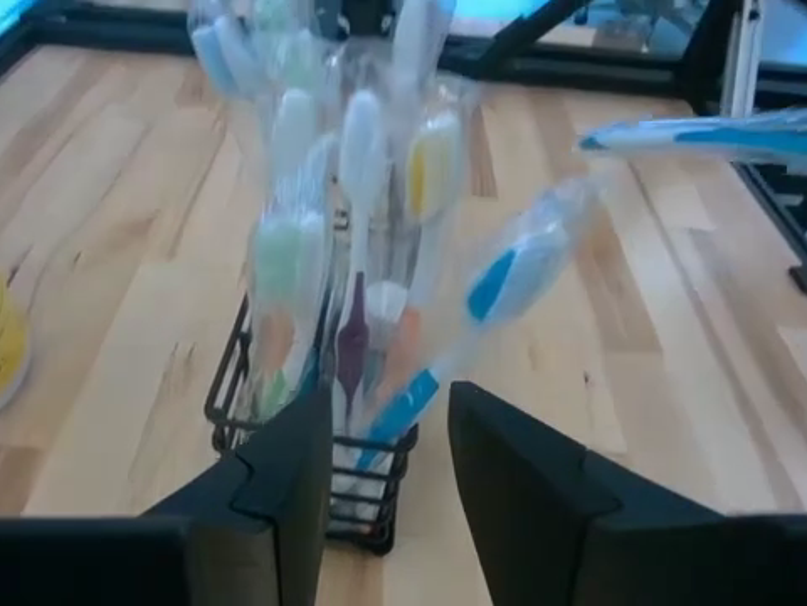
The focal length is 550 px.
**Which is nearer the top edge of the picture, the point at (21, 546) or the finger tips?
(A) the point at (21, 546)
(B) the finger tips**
B

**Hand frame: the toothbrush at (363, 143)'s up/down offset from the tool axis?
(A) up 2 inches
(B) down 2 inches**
A

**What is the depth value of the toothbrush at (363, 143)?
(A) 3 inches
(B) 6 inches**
B

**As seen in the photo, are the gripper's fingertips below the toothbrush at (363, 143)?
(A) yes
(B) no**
A

